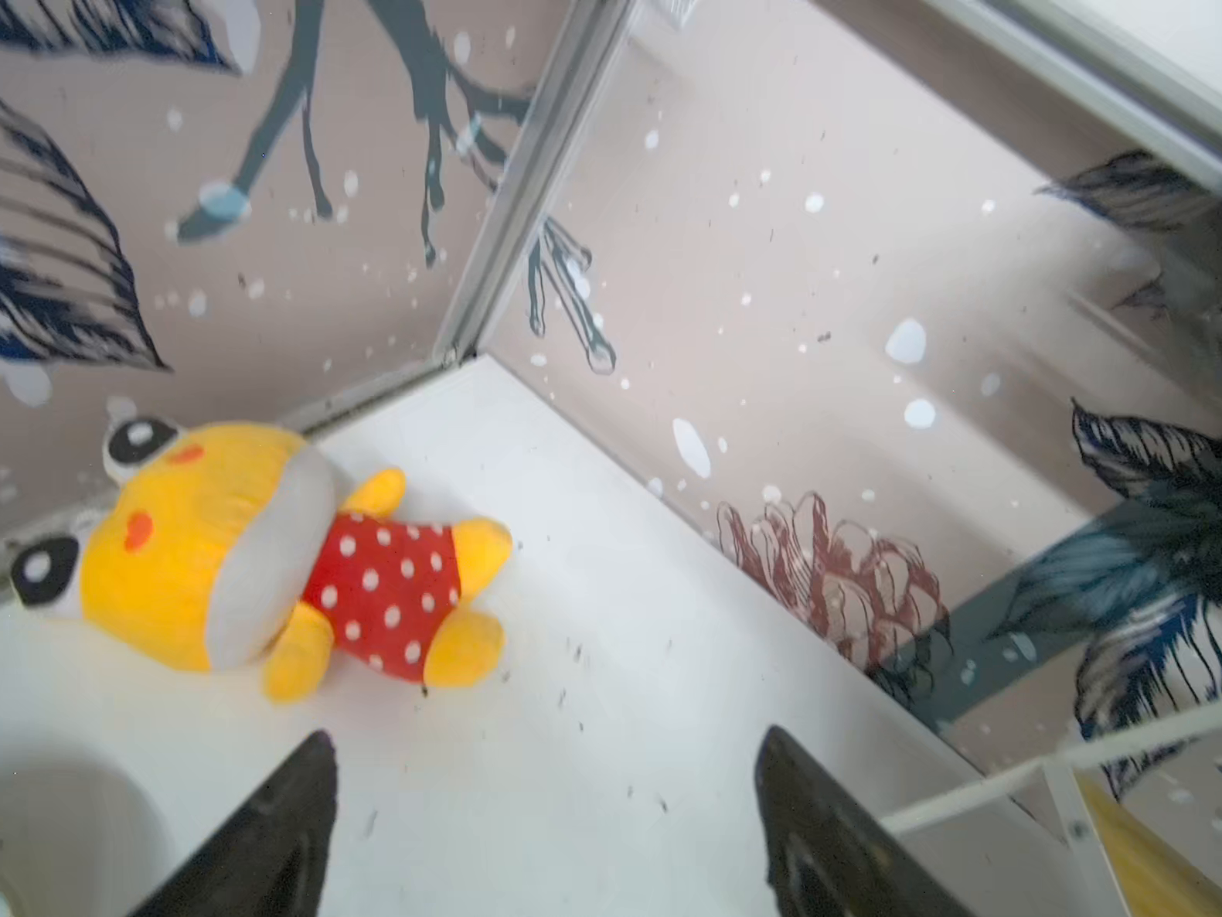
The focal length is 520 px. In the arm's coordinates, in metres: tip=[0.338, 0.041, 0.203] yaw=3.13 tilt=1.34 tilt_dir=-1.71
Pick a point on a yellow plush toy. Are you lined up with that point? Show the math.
Yellow plush toy: pixel (225, 568)
Spot straight below the gripper: below the image
Gap right in the image: about -0.076 m
Gap up in the image: about 0.096 m
Image right, in the arm's axes = (cos(yaw), sin(yaw)) = (cos(3.13), sin(3.13)) = (-1.000, 0.012)
Image up, in the arm's axes = (-sin(yaw), cos(yaw)) = (-0.012, -1.000)
Move = gap right * image right + gap up * image up = -0.076 * (-1.000, 0.012) + 0.096 * (-0.012, -1.000) = (0.075, -0.097) m
Goal = tip + move = (0.338, 0.041) + (0.075, -0.097) = (0.413, -0.056) m
Length of the move = sqrt(0.075^2 + (-0.097)^2) = 0.123 m
Lined up (within 0.02 m)? 0.123 >= 0.02, so no
